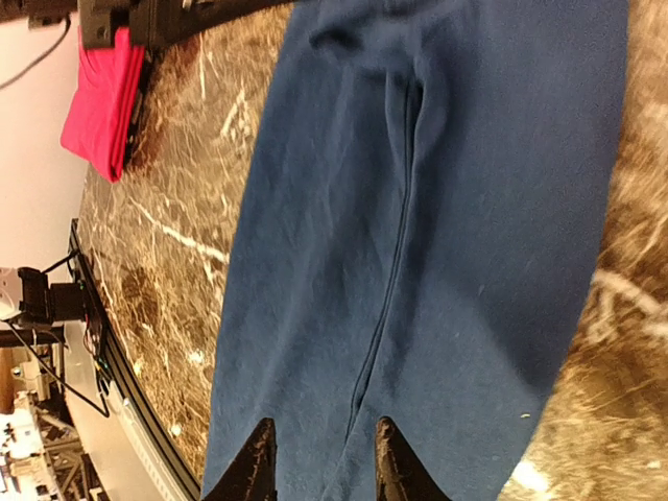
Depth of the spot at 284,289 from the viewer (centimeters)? approx. 20.4 cm
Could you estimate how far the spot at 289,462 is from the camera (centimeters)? approx. 20.3 cm
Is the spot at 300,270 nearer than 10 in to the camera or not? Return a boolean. true
